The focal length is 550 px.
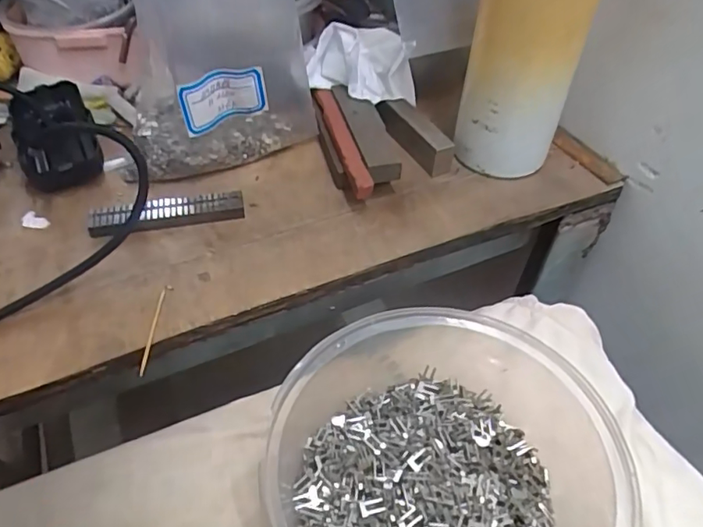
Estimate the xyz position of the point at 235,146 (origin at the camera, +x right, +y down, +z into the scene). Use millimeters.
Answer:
(-84, -85, 396)

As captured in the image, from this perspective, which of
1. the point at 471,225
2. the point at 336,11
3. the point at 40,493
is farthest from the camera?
the point at 336,11

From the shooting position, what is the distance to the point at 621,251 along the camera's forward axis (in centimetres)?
43.5

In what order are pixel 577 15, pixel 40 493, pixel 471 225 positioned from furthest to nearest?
pixel 471 225 → pixel 577 15 → pixel 40 493

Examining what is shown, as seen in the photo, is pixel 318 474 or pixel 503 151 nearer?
pixel 318 474

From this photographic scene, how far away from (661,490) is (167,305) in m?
0.28

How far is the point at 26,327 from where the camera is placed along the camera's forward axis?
30.3 centimetres

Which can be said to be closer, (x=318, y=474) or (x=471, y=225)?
(x=318, y=474)

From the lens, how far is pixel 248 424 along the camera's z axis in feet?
0.98

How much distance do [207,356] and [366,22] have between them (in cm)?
27.2

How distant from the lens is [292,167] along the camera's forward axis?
40.6 centimetres

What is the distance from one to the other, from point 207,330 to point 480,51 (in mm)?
242

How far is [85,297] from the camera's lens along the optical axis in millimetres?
319

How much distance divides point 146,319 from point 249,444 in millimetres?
92

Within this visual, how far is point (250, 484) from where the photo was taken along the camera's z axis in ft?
0.90

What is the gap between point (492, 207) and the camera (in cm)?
38.1

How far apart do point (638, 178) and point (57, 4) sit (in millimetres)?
444

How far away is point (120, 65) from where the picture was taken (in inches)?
16.75

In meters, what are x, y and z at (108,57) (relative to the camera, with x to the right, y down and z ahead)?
(-0.190, -0.162, 0.426)

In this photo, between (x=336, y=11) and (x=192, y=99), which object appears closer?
(x=192, y=99)

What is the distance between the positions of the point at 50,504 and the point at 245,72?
0.26 metres

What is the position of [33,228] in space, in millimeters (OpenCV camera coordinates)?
(-207, -23, 354)

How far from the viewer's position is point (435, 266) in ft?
1.25
